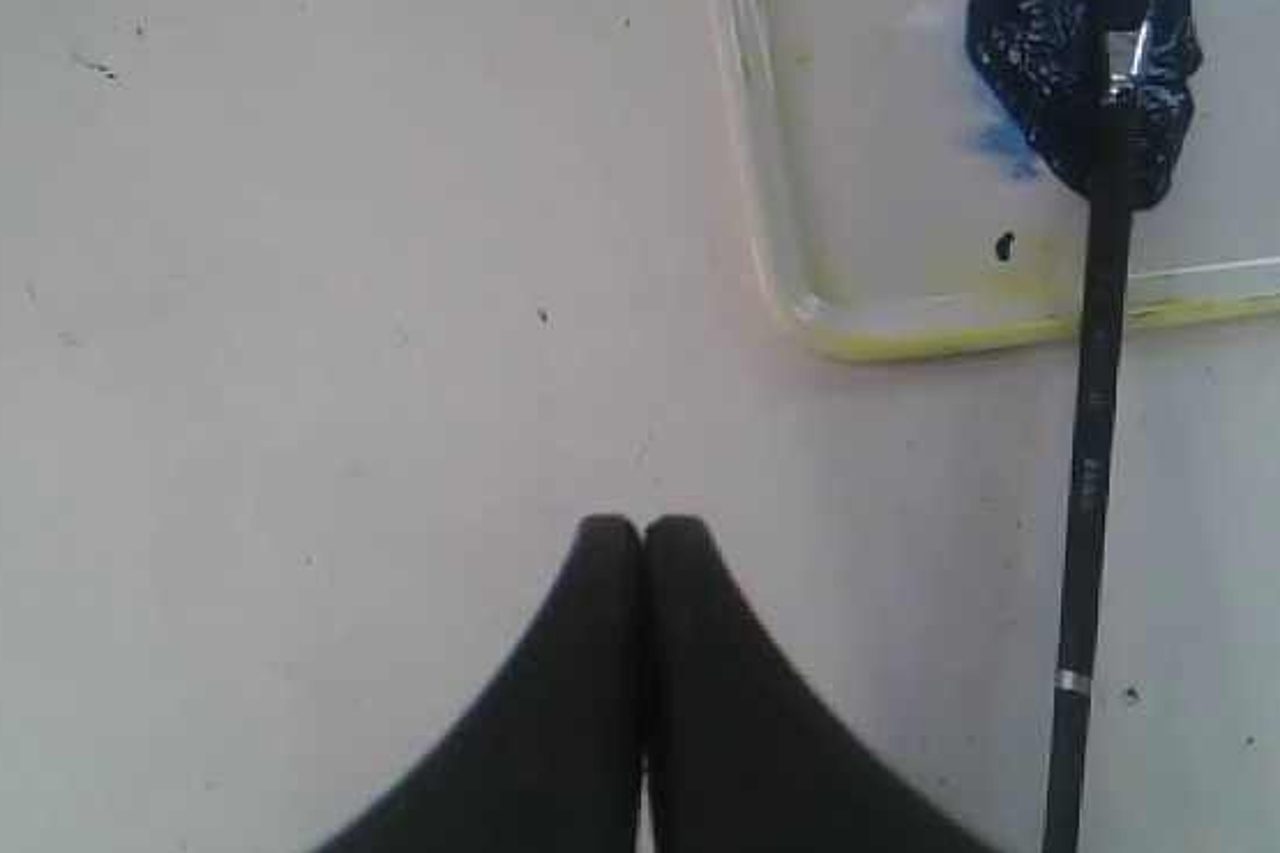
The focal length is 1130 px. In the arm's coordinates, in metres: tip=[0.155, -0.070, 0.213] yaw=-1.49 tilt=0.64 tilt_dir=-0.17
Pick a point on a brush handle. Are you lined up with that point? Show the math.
Brush handle: at (1115, 197)
Spot straight below the gripper: (491, 599)
Gap right in the image ≈ 0.192 m
Gap up in the image ≈ 0.125 m
Image right, in the arm's axes = (cos(yaw), sin(yaw)) = (cos(-1.49), sin(-1.49)) = (0.081, -0.997)
Image up, in the arm's axes = (-sin(yaw), cos(yaw)) = (0.997, 0.081)
Move = gap right × image right + gap up × image up = 0.192 × (0.081, -0.997) + 0.125 × (0.997, 0.081) = (0.140, -0.181) m
Goal = tip + move = (0.155, -0.070) + (0.140, -0.181) = (0.295, -0.251) m
Length of the move = √(0.140² + (-0.181)²) = 0.229 m
Lined up (within 0.02 m)? 0.229 ≥ 0.02, so no
